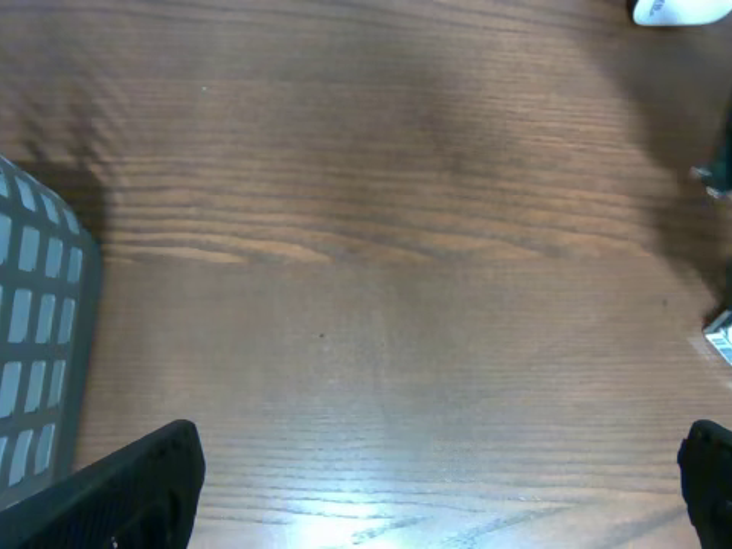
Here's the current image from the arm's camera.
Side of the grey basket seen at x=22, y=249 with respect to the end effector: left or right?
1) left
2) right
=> 1
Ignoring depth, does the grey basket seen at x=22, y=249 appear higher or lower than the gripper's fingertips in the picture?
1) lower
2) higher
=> 2
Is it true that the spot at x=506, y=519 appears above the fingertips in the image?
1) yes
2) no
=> 2
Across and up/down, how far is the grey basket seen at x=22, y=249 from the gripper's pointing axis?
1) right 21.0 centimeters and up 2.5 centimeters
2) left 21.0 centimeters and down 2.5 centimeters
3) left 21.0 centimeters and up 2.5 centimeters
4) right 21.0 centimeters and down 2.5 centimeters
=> 2
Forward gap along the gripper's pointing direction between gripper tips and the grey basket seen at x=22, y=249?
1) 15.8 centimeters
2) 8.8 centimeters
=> 1
